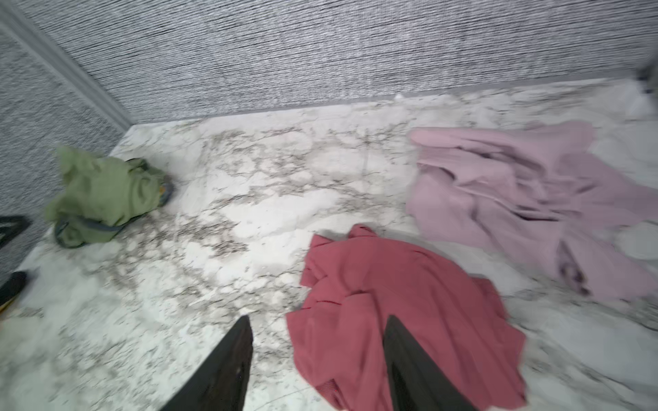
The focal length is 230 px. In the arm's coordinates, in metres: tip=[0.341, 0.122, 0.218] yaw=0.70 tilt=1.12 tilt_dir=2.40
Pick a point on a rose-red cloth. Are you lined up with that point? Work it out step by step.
Rose-red cloth: pixel (391, 284)
Going straight down, the gripper lands at: (360, 356)
Gap right in the picture: about 0.040 m
Gap up in the picture: about 0.059 m
Picture right, in the arm's axes = (cos(yaw), sin(yaw)) = (cos(0.70), sin(0.70)) = (0.765, 0.644)
Picture up, in the arm's axes = (-sin(yaw), cos(yaw)) = (-0.644, 0.765)
Move = gap right * picture right + gap up * picture up = 0.040 * (0.765, 0.644) + 0.059 * (-0.644, 0.765) = (-0.007, 0.071) m
Target = tip + move = (0.341, 0.122) + (-0.007, 0.071) = (0.334, 0.193) m
Distance to move = sqrt((-0.007)^2 + 0.071^2) = 0.071 m
Lined up (within 0.02 m)? 0.071 >= 0.02, so no
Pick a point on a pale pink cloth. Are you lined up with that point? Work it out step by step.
Pale pink cloth: pixel (516, 192)
Going straight down, the gripper lands at: (360, 356)
Gap right in the picture: about 0.181 m
Gap up in the picture: about 0.129 m
Picture right, in the arm's axes = (cos(yaw), sin(yaw)) = (cos(0.70), sin(0.70)) = (0.765, 0.644)
Picture up, in the arm's axes = (-sin(yaw), cos(yaw)) = (-0.644, 0.765)
Move = gap right * picture right + gap up * picture up = 0.181 * (0.765, 0.644) + 0.129 * (-0.644, 0.765) = (0.055, 0.215) m
Target = tip + move = (0.341, 0.122) + (0.055, 0.215) = (0.396, 0.337) m
Distance to move = sqrt(0.055^2 + 0.215^2) = 0.222 m
Lined up (within 0.02 m)? 0.222 >= 0.02, so no
